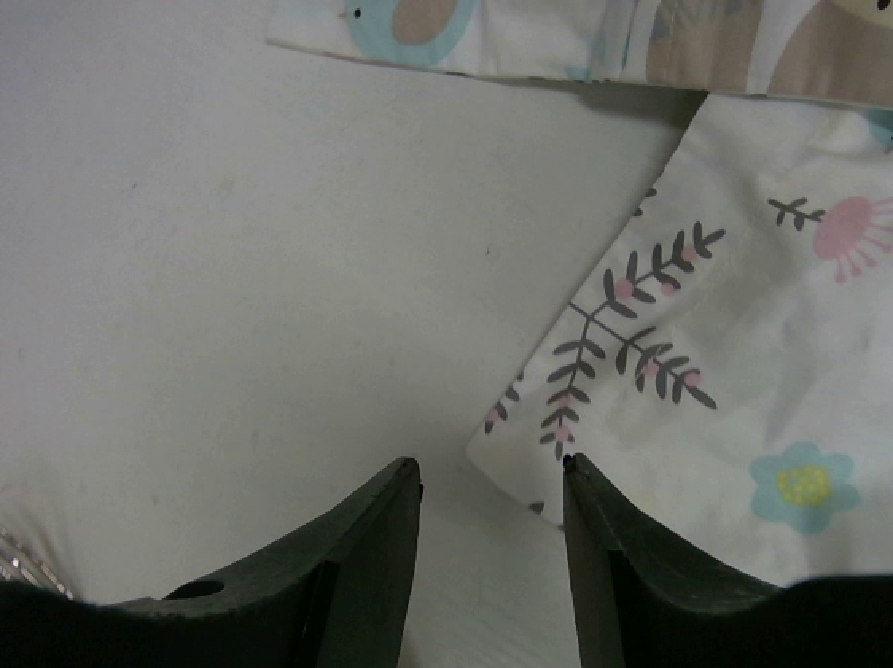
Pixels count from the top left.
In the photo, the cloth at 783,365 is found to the right of the gripper.
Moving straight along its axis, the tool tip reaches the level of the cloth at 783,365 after 2.9 centimetres.
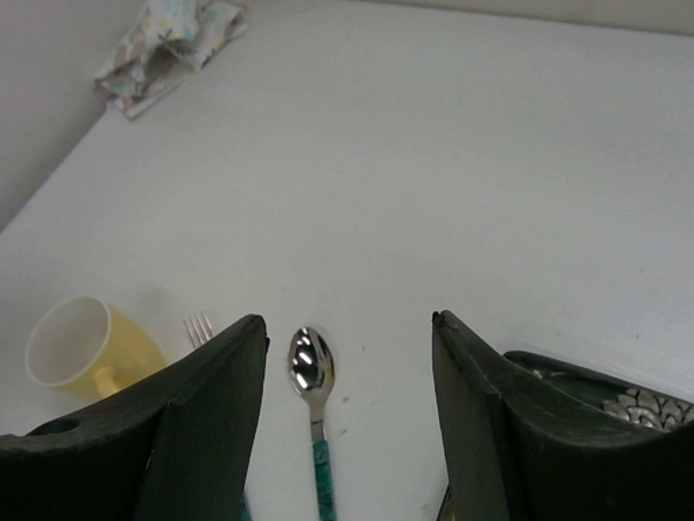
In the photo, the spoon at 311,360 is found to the left of the gripper.
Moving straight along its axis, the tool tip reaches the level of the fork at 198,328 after 20.6 centimetres.
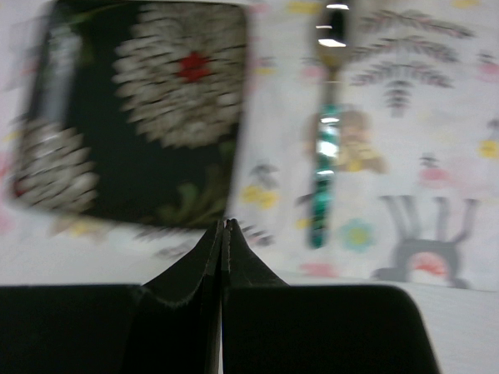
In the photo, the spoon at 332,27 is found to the right of the gripper.
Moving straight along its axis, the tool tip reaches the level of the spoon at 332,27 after 19.6 centimetres.
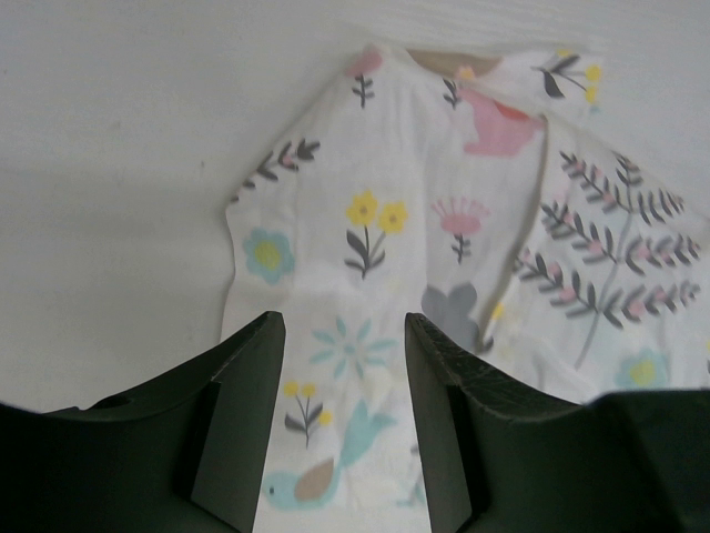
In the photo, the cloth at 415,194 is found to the right of the gripper.
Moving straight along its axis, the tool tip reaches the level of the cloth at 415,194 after 7.8 centimetres.
